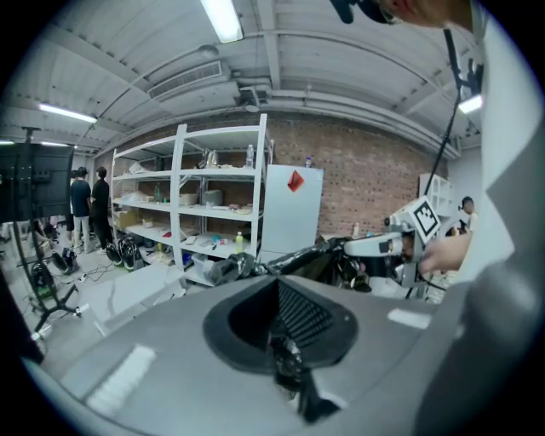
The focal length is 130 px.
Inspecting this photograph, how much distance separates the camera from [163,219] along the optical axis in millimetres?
1935

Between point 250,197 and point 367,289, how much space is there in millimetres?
2255

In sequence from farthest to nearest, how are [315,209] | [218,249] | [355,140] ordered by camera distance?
[355,140] > [218,249] > [315,209]

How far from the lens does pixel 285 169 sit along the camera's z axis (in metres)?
1.153

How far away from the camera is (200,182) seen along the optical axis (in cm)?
179.6

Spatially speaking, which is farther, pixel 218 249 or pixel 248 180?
pixel 248 180

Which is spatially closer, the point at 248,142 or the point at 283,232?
the point at 283,232

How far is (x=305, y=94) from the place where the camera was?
1.222m

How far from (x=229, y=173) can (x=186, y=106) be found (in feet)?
5.342

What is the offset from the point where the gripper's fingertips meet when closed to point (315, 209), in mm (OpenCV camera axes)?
(381, -82, 1072)

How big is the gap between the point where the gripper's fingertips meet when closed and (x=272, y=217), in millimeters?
1111

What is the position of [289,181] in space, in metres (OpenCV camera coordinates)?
(0.136, -0.289, 1.164)

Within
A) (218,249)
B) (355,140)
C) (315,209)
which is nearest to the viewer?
(315,209)

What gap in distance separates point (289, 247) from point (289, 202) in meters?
0.447

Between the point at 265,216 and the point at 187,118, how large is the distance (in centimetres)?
227.6

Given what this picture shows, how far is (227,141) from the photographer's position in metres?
1.417

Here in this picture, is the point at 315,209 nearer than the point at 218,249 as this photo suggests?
Yes

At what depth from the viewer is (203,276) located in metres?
1.345

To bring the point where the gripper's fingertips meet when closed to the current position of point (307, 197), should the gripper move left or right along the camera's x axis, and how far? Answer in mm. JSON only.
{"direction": "right", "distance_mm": 305}

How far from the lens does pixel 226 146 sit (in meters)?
1.574

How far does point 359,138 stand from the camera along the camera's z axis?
163.2 centimetres

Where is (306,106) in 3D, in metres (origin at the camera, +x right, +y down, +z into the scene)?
(0.438, -1.437, 1.404)

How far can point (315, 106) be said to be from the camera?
1366 mm

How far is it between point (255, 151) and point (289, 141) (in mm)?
502

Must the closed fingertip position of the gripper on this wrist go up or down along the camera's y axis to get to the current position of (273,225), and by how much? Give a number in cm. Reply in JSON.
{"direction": "down", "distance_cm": 6.5}

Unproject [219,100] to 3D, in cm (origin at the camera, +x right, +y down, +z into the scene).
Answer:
(-79.6, -162.2, 142.0)

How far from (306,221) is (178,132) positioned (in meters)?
1.754
